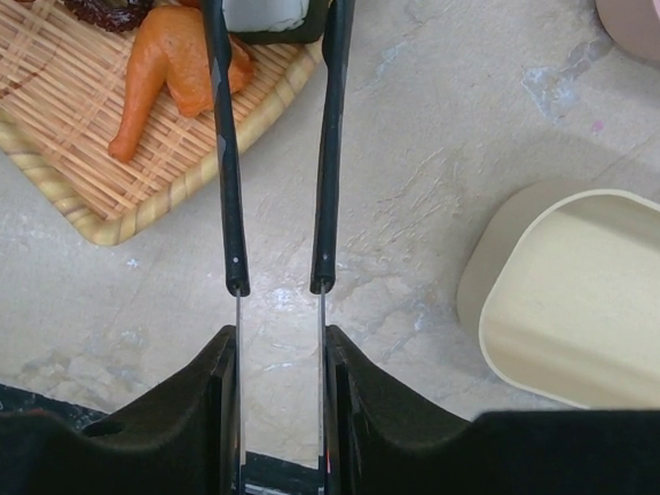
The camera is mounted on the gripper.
If the wrist turned the camera away from the wicker tray at pixel (30, 65), would it be turning left or right?
=> Right
For someone behind the camera facing the same way, is the food at pixel (169, 54) on their right-hand side?
=> No
